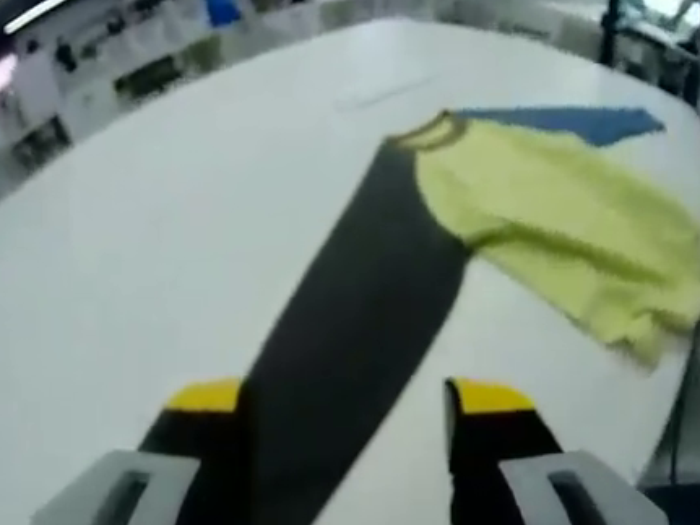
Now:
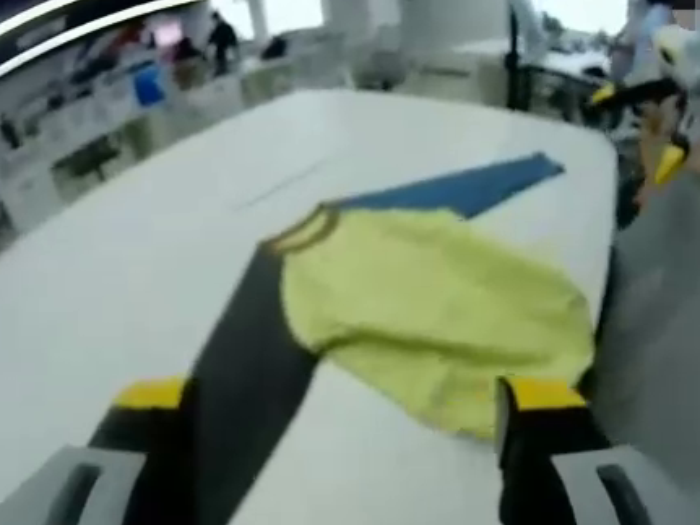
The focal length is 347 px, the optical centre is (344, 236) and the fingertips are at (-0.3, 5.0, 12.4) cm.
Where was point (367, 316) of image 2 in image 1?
[520, 215]
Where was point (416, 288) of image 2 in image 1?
[558, 199]
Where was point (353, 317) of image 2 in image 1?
[505, 214]
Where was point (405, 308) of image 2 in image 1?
[552, 214]
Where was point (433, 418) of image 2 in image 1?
[589, 325]
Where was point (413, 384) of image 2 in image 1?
[569, 289]
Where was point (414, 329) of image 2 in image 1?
[569, 234]
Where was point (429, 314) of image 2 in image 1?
[575, 224]
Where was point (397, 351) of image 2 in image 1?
[548, 256]
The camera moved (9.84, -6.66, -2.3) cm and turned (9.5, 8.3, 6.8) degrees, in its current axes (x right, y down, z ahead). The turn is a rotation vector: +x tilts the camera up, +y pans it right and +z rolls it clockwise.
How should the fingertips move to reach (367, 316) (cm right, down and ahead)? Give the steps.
In image 1: (520, 215)
Lens distortion: too large to triangulate
Depth ≈ 34.4 cm
Right of the camera ≈ 2.3 cm
Down from the camera ≈ 8.1 cm
Offset = (right, down, depth) - fingertips = (2.3, 8.1, 34.4) - (-0.3, 5.0, 12.4) = (2.6, 3.1, 22.0) cm
Between the fingers? no
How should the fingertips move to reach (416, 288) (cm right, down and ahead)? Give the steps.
In image 1: (558, 199)
Lens distortion: too large to triangulate
Depth ≈ 37.9 cm
Right of the camera ≈ 8.0 cm
Down from the camera ≈ 5.9 cm
Offset = (right, down, depth) - fingertips = (8.0, 5.9, 37.9) - (-0.3, 5.0, 12.4) = (8.3, 0.9, 25.5) cm
Between the fingers? no
